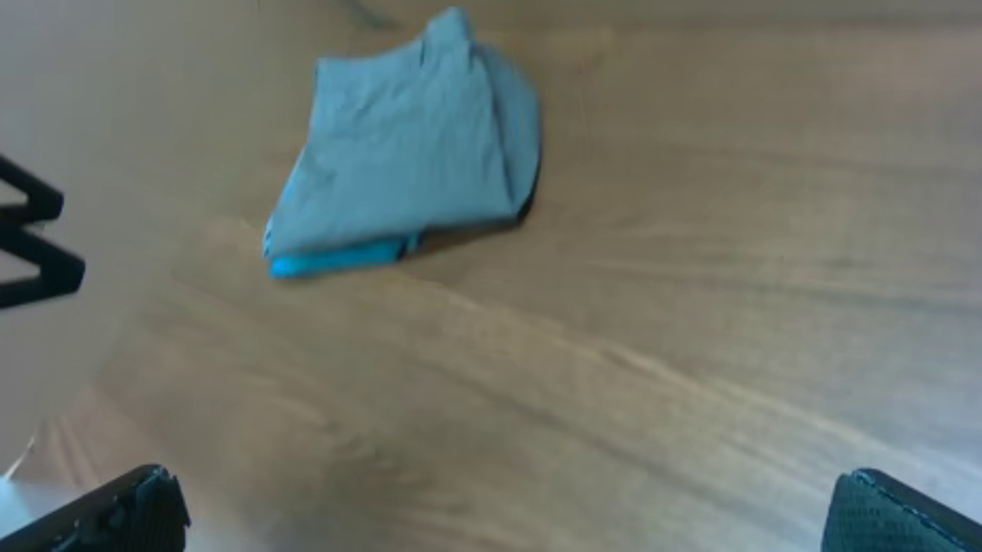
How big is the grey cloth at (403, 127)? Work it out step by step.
Real span ≈ 26.9 cm
Edges: (307, 143), (538, 105)
Span in pixels = √((538 - 307)² + (143 - 105)²) = 234 px
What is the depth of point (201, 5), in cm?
94.9
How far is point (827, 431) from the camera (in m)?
0.447
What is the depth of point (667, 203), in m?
0.618
